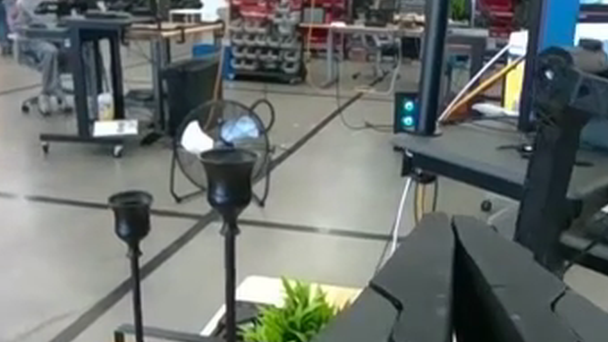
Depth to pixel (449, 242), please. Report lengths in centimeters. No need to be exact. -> Its depth is about 9 cm.
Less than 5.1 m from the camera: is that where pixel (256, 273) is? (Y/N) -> Y
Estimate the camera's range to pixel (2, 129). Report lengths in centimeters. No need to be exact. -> That's 452 cm.
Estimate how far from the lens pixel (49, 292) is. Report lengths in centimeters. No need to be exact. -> About 251 cm.
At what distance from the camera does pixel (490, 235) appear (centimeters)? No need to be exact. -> About 9 cm from the camera.
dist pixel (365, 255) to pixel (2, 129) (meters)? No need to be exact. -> About 3.09 m apart.
